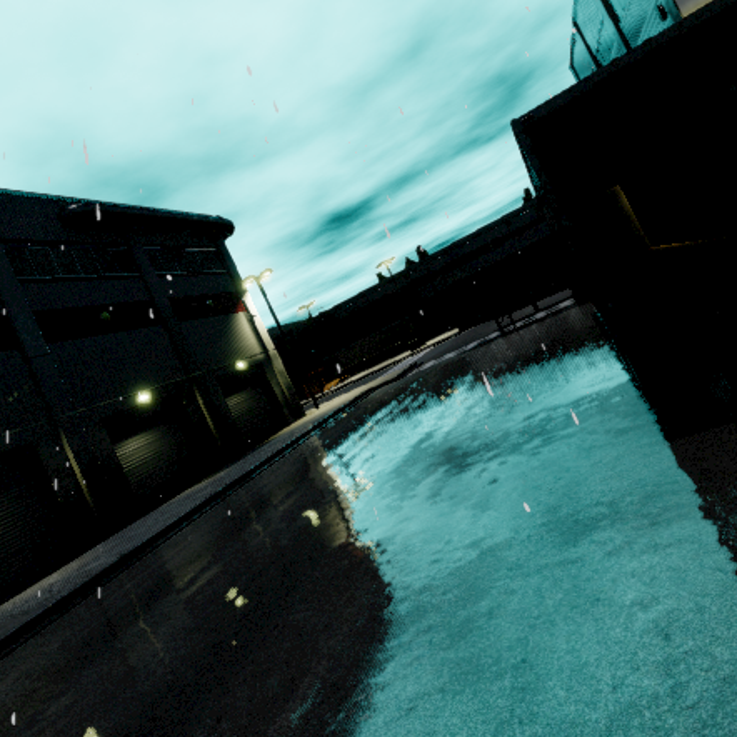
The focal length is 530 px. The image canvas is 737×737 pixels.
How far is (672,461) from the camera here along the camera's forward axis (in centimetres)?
573

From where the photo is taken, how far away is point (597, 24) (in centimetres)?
2834

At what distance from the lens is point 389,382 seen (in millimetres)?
32359

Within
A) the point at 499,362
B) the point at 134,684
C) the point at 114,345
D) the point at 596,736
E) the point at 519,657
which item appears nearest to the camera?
the point at 596,736

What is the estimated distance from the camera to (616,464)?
20.6ft

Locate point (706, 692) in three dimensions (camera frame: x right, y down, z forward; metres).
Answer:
(1.76, 1.68, 3.01)

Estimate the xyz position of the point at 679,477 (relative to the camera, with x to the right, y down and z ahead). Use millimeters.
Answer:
(2951, 1022, 5337)

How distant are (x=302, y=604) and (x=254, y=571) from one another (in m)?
2.42

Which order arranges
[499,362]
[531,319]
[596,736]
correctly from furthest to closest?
[531,319], [499,362], [596,736]

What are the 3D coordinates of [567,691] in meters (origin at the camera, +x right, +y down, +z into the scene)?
(1.19, 1.94, 3.44)

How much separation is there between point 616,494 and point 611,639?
7.10 ft

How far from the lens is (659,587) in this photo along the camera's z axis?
3964mm

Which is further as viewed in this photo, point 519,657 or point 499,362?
point 499,362

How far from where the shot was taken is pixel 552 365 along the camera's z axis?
45.3ft

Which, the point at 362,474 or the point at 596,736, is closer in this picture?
the point at 596,736

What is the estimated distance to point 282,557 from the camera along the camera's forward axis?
341 inches

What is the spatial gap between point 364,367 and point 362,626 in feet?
203

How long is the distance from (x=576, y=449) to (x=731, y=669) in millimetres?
4365

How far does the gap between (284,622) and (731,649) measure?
4.48 m

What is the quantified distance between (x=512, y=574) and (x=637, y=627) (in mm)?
1419

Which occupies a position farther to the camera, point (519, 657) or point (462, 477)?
point (462, 477)

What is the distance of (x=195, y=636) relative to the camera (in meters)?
7.12

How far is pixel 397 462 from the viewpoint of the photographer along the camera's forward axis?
11.4 metres
